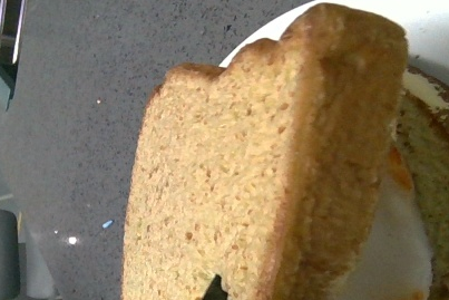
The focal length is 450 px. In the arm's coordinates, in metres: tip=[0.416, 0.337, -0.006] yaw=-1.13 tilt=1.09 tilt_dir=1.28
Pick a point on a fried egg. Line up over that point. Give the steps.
Fried egg: pixel (394, 257)
Where the gripper would land: (435, 268)
Offset right in the picture ≈ 0.012 m, after correcting for the viewing angle (in raw pixels, the point is left of the landing spot)
Offset up in the picture ≈ 0.006 m
Picture right, in the arm's axes = (cos(yaw), sin(yaw)) = (cos(-1.13), sin(-1.13)) = (0.427, -0.904)
Picture up, in the arm's axes = (-sin(yaw), cos(yaw)) = (0.904, 0.427)
Move = offset right * picture right + offset up * picture up = 0.012 * (0.427, -0.904) + 0.006 * (0.904, 0.427) = (0.011, -0.008) m
Target = tip + move = (0.416, 0.337) + (0.011, -0.008) = (0.427, 0.329) m
Distance to move = sqrt(0.011^2 + (-0.008)^2) = 0.014 m
Lined up before the move (within 0.02 m)? 0.014 < 0.02, so yes
